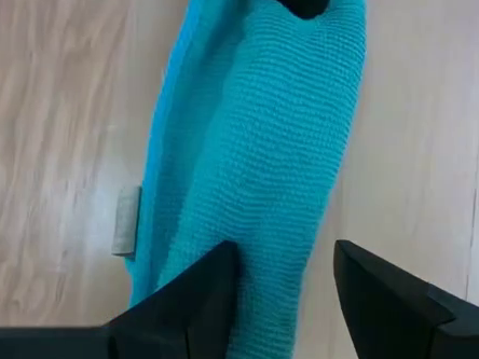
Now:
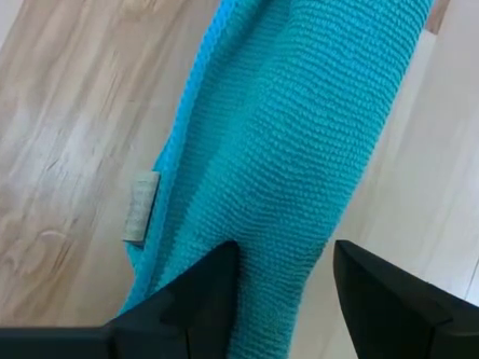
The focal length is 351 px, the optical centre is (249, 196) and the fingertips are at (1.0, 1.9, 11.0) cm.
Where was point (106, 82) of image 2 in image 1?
[64, 121]
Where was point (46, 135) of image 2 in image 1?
[24, 180]
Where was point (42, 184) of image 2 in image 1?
[29, 228]
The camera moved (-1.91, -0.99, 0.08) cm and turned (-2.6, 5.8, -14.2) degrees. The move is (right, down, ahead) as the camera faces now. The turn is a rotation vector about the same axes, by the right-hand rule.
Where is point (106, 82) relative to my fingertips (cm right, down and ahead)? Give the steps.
In image 1: (64, 121)
Lens distortion: small
Corrected for the turn = (64, 121) rotated by (2.6, -5.8, 14.2) degrees = (42, 48)
Disparity in x = 42 − 106 = -64 px
Pixels from centre = 42 − 249 = -207 px
Depth = (focal length × move right − pixels from centre × move ahead) / disparity = (351 × (-1.91) − (-207) × 0.08) / (-64) = (-670.41 − (-16.56)) / (-64) = -653.85 / (-64) = 10.2 cm
Right of the camera = (x − centre x) × depth / focal length = (106 − 249) × 10.2 / 351 = -4.2 cm
Down from the camera = (y − centre y) × depth / focal length = (82 − 196) × 10.2 / 351 = -3.3 cm
Offset = (right, down, depth) − fingertips = (-4.2, -3.3, 10.2) − (1.0, 1.9, 11.0) = (-5.2, -5.2, -0.8) cm
Would closing now pinch that exact spot? no
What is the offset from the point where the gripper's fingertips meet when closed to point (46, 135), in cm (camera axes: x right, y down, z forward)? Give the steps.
In image 1: (24, 180)
Lens distortion: small
Corrected for the turn = (24, 180) rotated by (2.6, -5.8, 14.2) degrees = (-17, 98)
Disparity in x = -17 − 46 = -63 px
Pixels from centre = -17 − 249 = -266 px
Depth = (focal length × move right − pixels from centre × move ahead) / disparity = (351 × (-1.91) − (-266) × 0.08) / (-63) = (-670.41 − (-21.28)) / (-63) = -649.13 / (-63) = 10.3 cm
Right of the camera = (x − centre x) × depth / focal length = (46 − 249) × 10.3 / 351 = -6.0 cm
Down from the camera = (y − centre y) × depth / focal length = (135 − 196) × 10.3 / 351 = -1.8 cm
Offset = (right, down, depth) − fingertips = (-6.0, -1.8, 10.3) − (1.0, 1.9, 11.0) = (-7.0, -3.7, -0.7) cm
Would closing now pinch that exact spot? no
